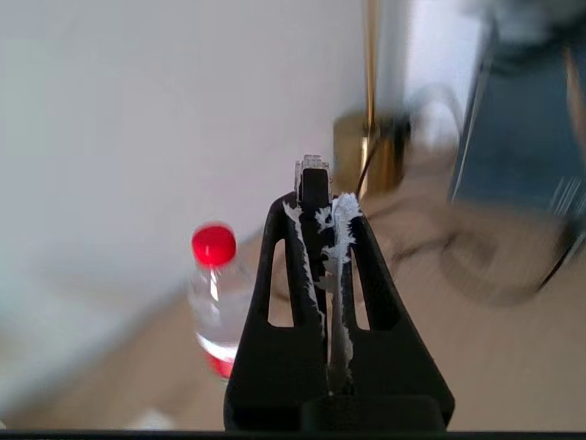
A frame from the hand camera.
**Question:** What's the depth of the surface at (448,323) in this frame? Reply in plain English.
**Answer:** Roughly 45.2 centimetres.

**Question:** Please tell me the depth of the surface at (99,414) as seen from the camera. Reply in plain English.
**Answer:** Looks like 40.5 centimetres.

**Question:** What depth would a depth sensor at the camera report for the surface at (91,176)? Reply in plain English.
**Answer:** The depth is 38.9 centimetres.

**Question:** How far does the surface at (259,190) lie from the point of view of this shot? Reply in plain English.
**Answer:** About 58.8 centimetres from the camera.

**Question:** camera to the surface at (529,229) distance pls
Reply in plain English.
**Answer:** The surface at (529,229) sits about 56.4 centimetres away.

